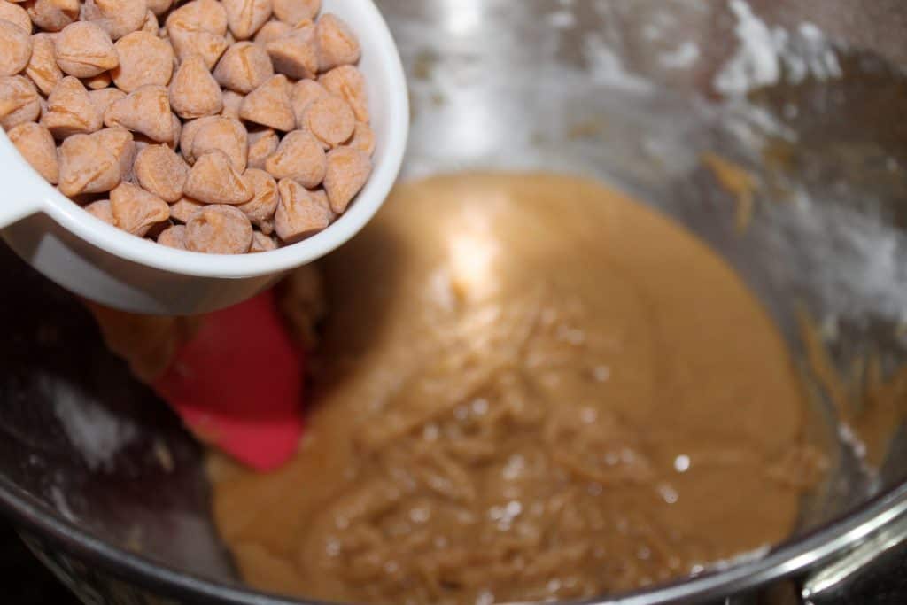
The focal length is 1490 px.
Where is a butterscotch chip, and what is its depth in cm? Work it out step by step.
Position in the image: (217, 181)
Endpoints: (190, 169), (251, 196)
Size in the image = √((251 − 190)² + (196 − 169)²) = 67 px
Physical size ≈ 1.1 cm
Distance = focal length × physical size / size in the image = 1490 × 1.1 / 67 = 24.5 cm
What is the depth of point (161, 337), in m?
0.324
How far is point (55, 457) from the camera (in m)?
0.315
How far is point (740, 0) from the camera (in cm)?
37.3
